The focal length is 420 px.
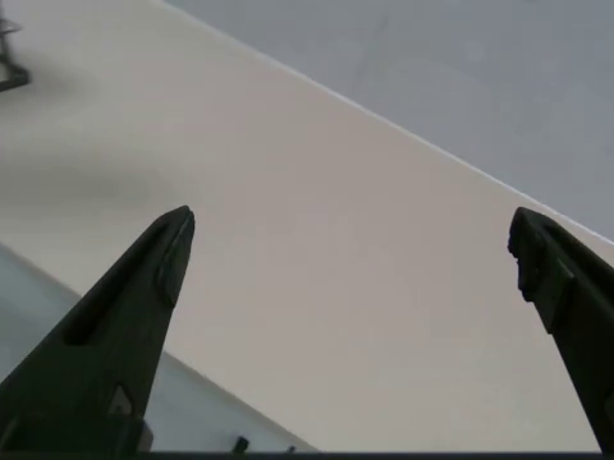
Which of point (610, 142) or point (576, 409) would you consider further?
point (610, 142)

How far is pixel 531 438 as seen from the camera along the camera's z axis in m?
0.344

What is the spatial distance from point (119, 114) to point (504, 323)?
1.541 ft

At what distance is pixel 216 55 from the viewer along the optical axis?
612mm

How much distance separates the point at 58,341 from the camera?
0.245 ft

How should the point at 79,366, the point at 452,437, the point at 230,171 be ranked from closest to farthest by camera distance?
the point at 79,366
the point at 452,437
the point at 230,171

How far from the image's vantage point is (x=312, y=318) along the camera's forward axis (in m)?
0.365

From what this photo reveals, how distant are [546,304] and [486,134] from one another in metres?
0.560

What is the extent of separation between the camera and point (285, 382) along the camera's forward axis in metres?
0.324

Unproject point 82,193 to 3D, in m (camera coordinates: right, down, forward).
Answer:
(-0.204, -0.033, 0.389)

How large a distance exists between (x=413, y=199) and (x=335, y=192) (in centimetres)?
10.1

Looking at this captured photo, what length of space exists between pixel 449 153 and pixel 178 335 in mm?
507

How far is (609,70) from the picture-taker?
483 millimetres

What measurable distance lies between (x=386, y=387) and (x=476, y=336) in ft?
0.379

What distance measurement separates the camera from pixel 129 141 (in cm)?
44.7

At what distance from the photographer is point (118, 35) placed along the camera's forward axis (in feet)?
1.910

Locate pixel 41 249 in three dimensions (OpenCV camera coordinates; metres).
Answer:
(-0.214, 0.016, 0.345)

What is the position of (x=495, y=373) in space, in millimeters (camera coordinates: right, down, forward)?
(173, 132, 376)

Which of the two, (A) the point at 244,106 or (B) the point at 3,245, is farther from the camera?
(A) the point at 244,106

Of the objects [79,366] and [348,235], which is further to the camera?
[348,235]

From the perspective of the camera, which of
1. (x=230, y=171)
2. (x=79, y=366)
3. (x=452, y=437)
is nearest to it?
(x=79, y=366)

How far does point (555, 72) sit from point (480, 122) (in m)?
0.111

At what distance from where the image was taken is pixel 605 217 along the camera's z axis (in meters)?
0.600
